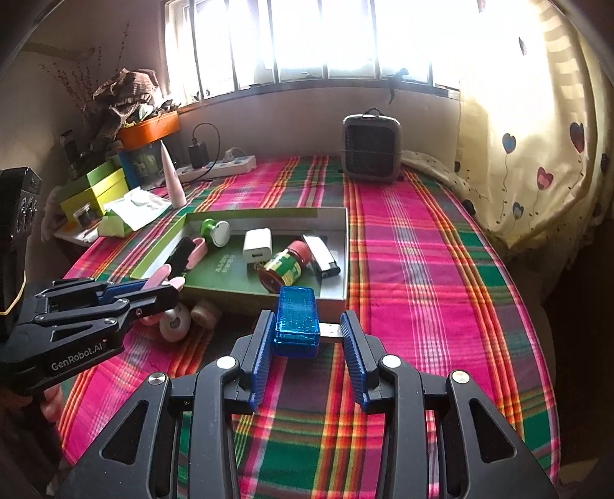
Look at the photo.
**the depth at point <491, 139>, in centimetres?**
Its depth is about 34.8 cm.

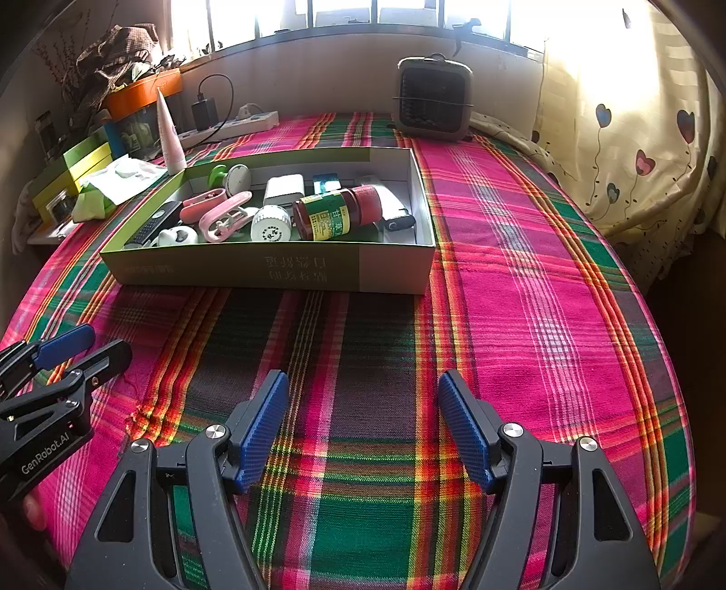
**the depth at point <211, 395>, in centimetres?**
Its depth is about 11.8 cm.

